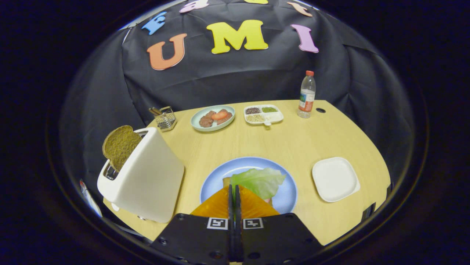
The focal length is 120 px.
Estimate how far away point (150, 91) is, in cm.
64.9
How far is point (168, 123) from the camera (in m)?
0.493
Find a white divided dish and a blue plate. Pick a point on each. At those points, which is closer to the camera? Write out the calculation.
White divided dish: pixel (271, 117), depth ~ 48.3 cm
Blue plate: pixel (237, 166), depth ~ 30.0 cm
Depths: 30.0 < 48.3
Closer to the camera: blue plate
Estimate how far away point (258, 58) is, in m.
0.585
